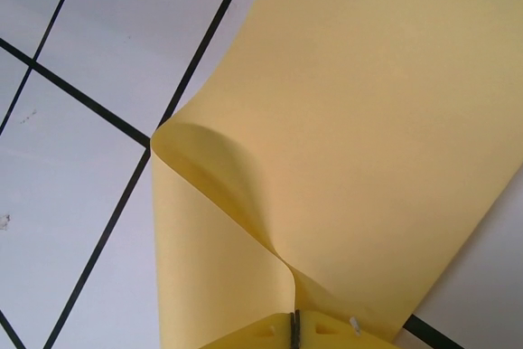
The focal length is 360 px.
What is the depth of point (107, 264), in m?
0.131
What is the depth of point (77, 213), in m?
0.143
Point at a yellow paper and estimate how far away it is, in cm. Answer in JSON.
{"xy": [370, 111], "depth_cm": 9.6}
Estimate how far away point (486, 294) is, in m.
0.079
